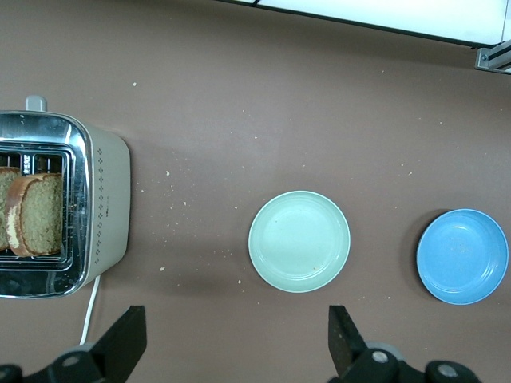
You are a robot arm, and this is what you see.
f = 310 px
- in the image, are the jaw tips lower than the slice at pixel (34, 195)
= yes
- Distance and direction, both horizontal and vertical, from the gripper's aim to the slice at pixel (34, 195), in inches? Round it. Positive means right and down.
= [-10, -2]
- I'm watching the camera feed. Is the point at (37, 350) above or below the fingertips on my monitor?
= below
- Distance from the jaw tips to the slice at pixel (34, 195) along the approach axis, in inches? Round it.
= 8
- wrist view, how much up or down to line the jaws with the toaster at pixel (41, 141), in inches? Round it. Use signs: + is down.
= -4
